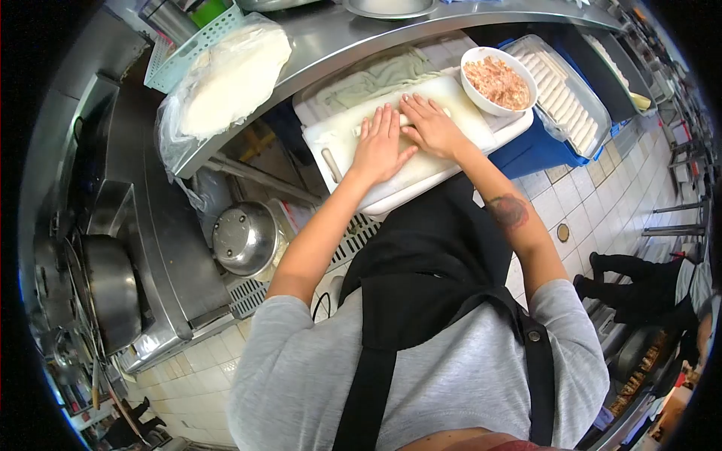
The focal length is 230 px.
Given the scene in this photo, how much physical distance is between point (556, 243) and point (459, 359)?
141.6 cm

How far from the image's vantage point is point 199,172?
2.695 feet

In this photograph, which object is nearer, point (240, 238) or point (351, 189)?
point (351, 189)

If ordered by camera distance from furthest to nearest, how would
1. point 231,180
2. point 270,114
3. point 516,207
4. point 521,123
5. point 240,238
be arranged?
point 231,180 → point 270,114 → point 240,238 → point 521,123 → point 516,207

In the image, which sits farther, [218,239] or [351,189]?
[218,239]

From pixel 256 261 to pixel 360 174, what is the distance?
44.7cm

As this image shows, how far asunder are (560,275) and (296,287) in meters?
0.396

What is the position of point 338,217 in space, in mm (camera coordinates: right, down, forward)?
(-54, -30, 363)

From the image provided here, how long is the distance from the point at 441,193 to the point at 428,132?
0.203 m

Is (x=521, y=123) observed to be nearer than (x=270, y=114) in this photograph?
Yes

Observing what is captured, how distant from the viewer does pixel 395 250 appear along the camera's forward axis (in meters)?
0.496

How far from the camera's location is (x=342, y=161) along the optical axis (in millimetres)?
438

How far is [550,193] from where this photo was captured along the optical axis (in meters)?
1.089

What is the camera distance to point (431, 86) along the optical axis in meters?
0.434

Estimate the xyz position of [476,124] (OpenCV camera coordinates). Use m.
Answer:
(0.219, -0.239, 0.418)

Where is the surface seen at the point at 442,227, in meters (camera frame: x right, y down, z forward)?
(0.164, -0.021, 0.534)

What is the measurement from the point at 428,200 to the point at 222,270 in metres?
0.981

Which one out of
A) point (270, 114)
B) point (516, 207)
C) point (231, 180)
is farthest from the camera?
point (231, 180)

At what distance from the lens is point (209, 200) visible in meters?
0.789

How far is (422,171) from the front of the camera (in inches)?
17.35

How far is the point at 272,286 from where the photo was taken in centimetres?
32.8

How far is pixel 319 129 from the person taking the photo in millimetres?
439

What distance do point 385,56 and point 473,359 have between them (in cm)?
60.2
